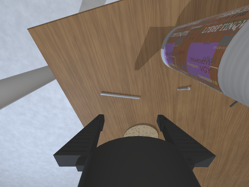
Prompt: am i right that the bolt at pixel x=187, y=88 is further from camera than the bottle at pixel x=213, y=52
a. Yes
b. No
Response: a. Yes

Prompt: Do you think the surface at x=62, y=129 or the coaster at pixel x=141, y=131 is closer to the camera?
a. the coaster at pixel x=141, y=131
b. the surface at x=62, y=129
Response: a. the coaster at pixel x=141, y=131

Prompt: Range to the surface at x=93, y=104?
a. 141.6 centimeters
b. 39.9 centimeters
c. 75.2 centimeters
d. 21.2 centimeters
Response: d. 21.2 centimeters

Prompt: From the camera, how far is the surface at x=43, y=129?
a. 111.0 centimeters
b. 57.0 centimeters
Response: a. 111.0 centimeters

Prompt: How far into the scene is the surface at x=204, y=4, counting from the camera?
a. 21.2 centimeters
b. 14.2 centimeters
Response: b. 14.2 centimeters

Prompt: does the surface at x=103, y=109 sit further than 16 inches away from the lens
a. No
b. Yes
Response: a. No

